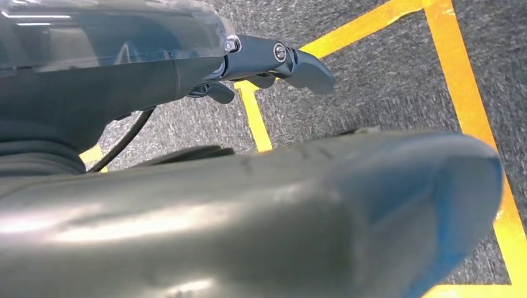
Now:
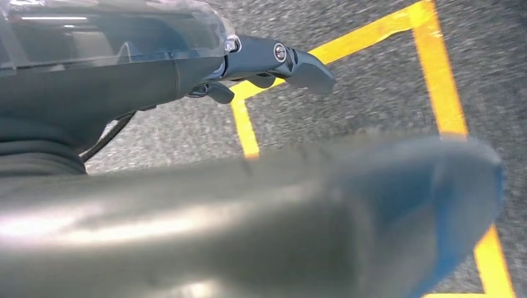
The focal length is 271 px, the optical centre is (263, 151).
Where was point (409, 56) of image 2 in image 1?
[421, 37]
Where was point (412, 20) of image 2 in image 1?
[424, 0]
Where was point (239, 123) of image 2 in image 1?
[250, 115]
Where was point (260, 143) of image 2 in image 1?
[271, 134]
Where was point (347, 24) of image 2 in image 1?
[355, 9]
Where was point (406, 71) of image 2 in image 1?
[418, 53]
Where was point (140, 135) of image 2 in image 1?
[155, 131]
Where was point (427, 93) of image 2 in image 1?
[441, 75]
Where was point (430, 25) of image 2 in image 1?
[443, 4]
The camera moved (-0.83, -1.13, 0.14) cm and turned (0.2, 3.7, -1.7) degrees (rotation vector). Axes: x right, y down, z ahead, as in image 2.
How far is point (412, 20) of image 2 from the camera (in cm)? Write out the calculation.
Match in image 1: (424, 0)
Lens distortion: small
With the camera's turn undone = (424, 0) rotated by (-0.2, -3.7, 1.7) degrees = (405, 11)
Shift in y = 11 - 20 = -9 px, too small to triangulate
Depth by eye ≈ 31.1 cm
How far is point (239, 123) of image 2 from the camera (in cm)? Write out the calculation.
Match in image 1: (250, 115)
Lens distortion: small
With the camera's turn undone = (250, 115) rotated by (-0.2, -3.7, 1.7) degrees = (233, 115)
Shift in y = 115 - 123 = -8 px, too small to triangulate
Depth by eye ≈ 38.3 cm
